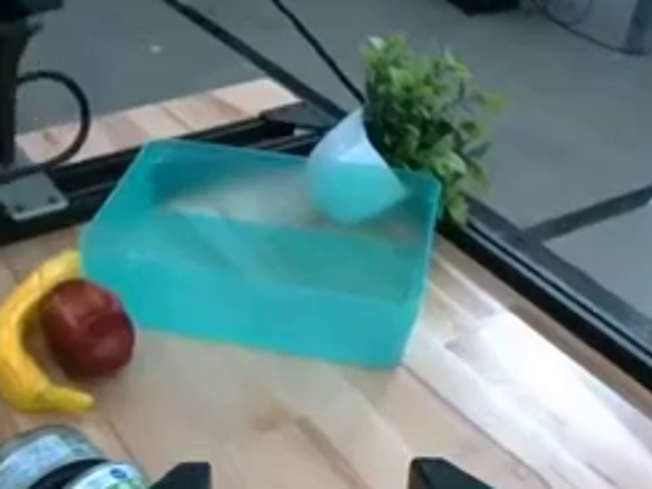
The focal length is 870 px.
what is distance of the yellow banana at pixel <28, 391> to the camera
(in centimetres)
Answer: 58.5 cm
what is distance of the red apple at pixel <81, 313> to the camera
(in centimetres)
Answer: 59.6 cm
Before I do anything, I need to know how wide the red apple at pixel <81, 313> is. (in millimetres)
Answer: 57 mm
